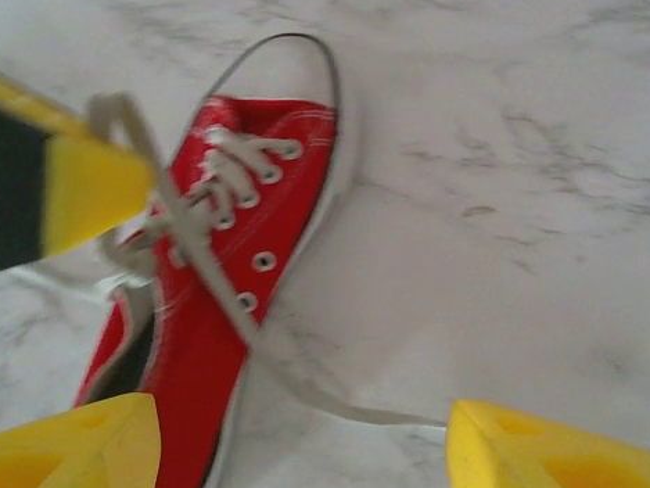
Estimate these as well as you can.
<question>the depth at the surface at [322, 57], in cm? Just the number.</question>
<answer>26.2</answer>
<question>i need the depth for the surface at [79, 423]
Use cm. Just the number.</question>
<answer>7.9</answer>
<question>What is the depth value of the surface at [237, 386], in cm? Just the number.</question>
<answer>22.9</answer>
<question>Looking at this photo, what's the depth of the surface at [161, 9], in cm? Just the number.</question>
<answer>36.8</answer>
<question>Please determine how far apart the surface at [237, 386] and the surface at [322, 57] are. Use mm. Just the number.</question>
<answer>158</answer>
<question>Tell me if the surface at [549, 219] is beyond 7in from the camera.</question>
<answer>yes</answer>
